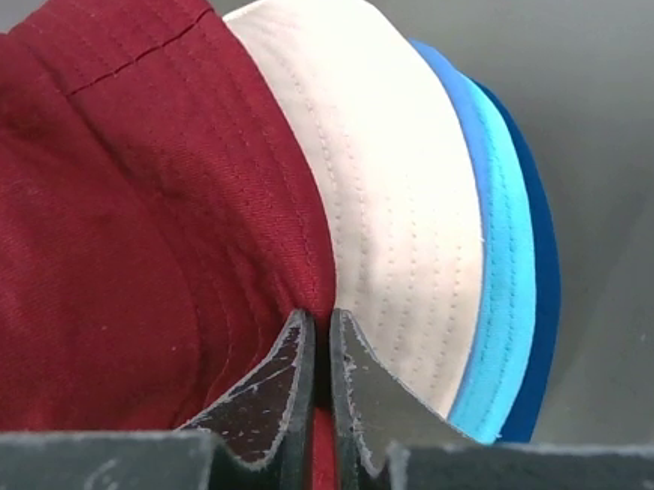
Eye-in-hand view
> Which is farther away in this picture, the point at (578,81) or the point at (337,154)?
Looks like the point at (578,81).
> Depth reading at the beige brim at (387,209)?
Somewhere near 165 mm.
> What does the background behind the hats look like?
A plain gray surface
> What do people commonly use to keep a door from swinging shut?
A doorstop
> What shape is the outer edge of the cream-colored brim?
A smooth, rounded curve
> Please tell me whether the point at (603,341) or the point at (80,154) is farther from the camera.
The point at (603,341) sits farther back.
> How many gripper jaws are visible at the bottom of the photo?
There are two gripper jaws.
